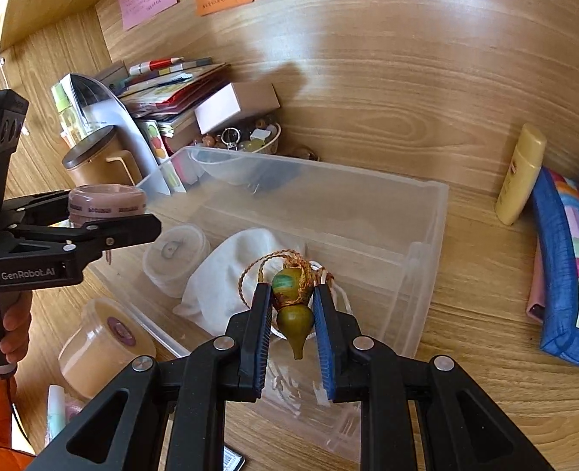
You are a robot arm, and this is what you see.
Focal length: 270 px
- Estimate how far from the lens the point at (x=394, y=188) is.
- Its depth is about 17.0 cm.
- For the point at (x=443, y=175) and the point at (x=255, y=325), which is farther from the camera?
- The point at (x=443, y=175), I'd say.
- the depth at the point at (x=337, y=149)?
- Close to 30.5 cm.
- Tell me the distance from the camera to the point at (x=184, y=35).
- Looks like 26.9 cm.
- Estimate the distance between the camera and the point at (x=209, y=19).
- Its depth is about 23.9 cm.
